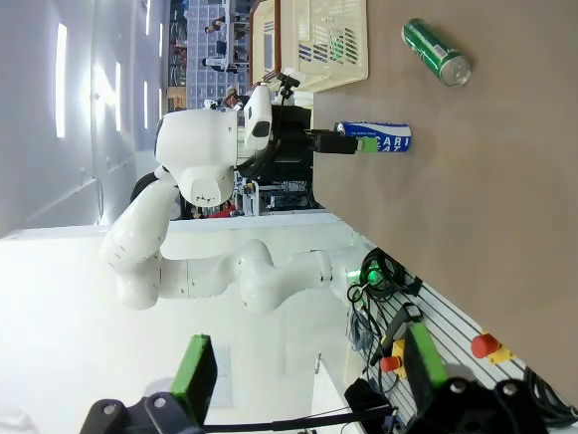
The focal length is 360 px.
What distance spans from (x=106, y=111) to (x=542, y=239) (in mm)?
3591

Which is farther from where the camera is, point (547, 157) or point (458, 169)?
point (458, 169)

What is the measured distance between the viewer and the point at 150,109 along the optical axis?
14.568 feet

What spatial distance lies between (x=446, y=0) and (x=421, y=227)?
376 millimetres

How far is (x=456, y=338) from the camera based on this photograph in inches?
26.06

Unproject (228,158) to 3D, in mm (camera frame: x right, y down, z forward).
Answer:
(-90, -87, 524)

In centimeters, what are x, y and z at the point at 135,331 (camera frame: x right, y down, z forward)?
(-80.1, 60.1, 170.0)

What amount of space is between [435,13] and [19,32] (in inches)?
91.65

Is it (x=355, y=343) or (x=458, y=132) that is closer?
(x=458, y=132)

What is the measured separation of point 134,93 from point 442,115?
4.09m

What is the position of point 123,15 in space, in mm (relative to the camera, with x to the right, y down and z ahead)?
(-1758, -2173, 3150)

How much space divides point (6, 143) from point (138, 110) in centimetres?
252.6

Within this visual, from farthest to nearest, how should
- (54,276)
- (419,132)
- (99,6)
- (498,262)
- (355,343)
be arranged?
1. (99,6)
2. (54,276)
3. (355,343)
4. (419,132)
5. (498,262)

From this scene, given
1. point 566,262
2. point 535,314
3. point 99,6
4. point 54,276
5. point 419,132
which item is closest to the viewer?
point 566,262

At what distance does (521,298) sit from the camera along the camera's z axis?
1.201 feet

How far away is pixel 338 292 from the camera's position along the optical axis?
3.276 feet

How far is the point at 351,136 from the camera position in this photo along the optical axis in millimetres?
541

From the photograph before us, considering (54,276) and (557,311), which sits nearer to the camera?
(557,311)

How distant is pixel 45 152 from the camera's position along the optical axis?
6.876 ft

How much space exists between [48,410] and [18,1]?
256.9 cm

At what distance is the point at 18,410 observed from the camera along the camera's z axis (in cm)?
163.3

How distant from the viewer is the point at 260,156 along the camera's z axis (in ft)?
1.75

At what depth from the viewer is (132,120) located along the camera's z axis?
3840 millimetres
